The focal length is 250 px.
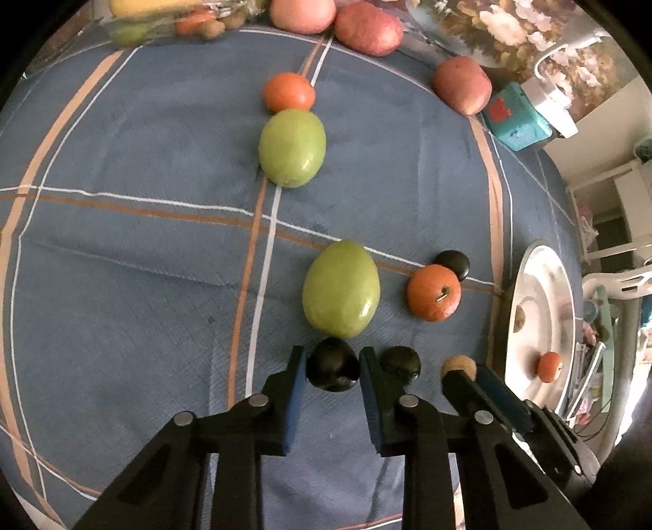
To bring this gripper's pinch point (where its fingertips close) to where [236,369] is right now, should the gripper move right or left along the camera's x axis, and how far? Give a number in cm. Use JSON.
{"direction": "left", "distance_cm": 4.9}

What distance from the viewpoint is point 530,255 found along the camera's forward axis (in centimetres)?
18.4

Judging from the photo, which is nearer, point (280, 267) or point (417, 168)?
point (280, 267)

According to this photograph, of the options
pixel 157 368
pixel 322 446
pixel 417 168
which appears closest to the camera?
pixel 157 368

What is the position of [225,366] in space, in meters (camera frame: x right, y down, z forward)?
(-0.056, 0.043, 0.121)

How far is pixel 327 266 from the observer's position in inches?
4.73

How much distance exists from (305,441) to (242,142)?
0.192 metres

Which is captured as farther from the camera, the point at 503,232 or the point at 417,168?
the point at 503,232

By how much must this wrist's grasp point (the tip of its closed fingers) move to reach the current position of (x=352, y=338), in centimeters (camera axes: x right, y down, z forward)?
(1.4, -0.3, 1.7)

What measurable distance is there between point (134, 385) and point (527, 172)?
518mm

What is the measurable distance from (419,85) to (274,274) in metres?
0.274

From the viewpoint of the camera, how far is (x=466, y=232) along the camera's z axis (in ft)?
0.627

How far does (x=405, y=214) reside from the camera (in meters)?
0.170

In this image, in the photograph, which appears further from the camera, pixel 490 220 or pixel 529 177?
pixel 529 177

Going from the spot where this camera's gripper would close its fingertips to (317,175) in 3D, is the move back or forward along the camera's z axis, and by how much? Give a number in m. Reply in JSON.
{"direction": "forward", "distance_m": 0.020}

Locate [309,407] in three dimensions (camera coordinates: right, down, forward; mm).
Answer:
(-12, 70, 133)

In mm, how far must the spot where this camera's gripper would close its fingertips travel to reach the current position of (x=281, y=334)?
27

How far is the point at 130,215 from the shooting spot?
0.356 feet

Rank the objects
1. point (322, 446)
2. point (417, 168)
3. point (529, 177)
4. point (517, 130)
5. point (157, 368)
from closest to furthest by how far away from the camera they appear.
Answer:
point (157, 368) < point (322, 446) < point (417, 168) < point (517, 130) < point (529, 177)

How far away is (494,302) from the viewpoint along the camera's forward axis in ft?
0.643

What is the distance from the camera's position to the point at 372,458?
142 millimetres

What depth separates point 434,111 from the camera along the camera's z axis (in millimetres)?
204

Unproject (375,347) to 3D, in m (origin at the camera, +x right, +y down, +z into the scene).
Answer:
(0.029, 0.038, 0.152)

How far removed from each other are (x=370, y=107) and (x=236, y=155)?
125mm

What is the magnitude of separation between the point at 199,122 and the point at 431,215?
0.609 feet

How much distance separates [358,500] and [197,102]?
315 mm

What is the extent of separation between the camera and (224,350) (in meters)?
0.122
